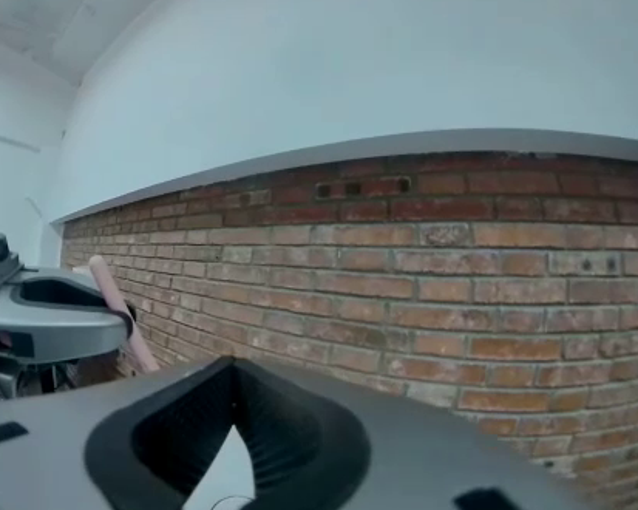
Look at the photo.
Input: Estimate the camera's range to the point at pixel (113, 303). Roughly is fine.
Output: 117 millimeters
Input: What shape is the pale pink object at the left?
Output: It is long and straight, like a rod.
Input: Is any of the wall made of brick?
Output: Yes, the lower part is.
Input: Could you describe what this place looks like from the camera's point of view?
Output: The view looks toward an exposed brick wall with a smooth, pale painted section above it. Grey and black equipment fills the bottom of the view, and more of it sits at the left beside a pale pink stick-like object.
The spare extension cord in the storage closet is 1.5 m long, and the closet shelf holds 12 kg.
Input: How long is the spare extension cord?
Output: 1.5 m
